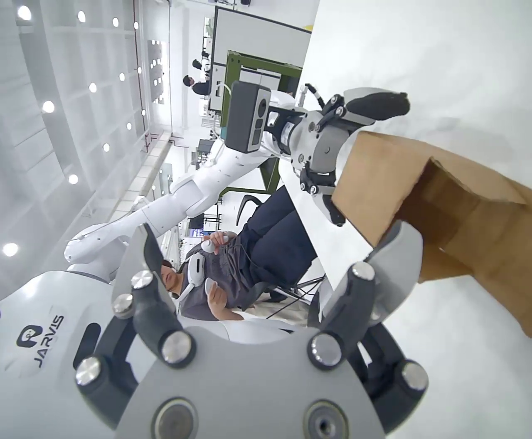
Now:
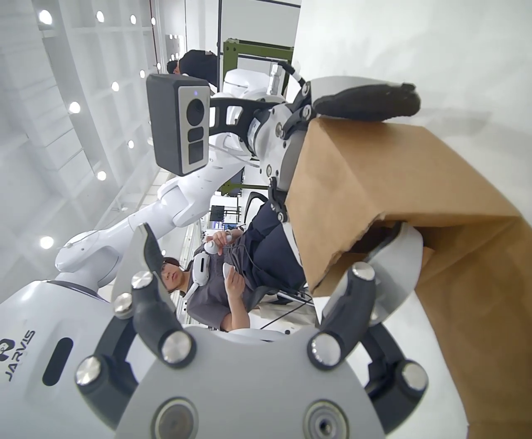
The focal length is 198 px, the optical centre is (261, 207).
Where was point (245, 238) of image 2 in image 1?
[241, 239]
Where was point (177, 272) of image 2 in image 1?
[171, 273]
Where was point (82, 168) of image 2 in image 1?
[53, 170]
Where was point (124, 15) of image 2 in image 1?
[106, 17]
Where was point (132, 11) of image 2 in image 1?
[115, 14]
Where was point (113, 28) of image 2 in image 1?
[94, 30]
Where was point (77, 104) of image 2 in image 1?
[52, 103]
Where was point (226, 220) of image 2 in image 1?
[205, 228]
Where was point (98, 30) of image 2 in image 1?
[79, 30]
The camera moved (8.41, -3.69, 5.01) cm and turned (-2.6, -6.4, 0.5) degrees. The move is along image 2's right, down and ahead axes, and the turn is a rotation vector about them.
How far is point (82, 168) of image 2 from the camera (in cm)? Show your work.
Match in image 1: (53, 170)
Lens distortion: too large to triangulate
Depth by eye ≈ 407.4 cm
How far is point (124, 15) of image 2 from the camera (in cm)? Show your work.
Match in image 1: (106, 17)
Lens distortion: too large to triangulate
Depth by eye ≈ 431.7 cm
